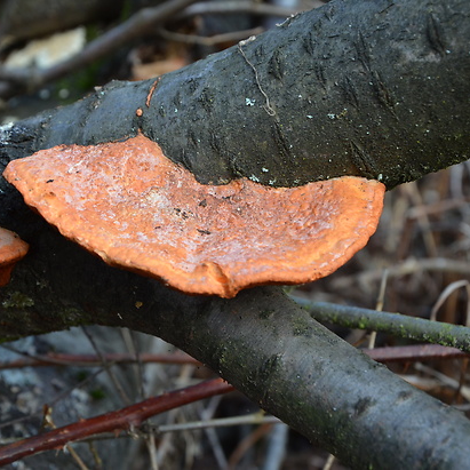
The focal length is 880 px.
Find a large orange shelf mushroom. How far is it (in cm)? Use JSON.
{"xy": [197, 217], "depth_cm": 22.3}
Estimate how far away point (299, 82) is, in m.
0.220
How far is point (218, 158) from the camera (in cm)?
22.9
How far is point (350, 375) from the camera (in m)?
0.202
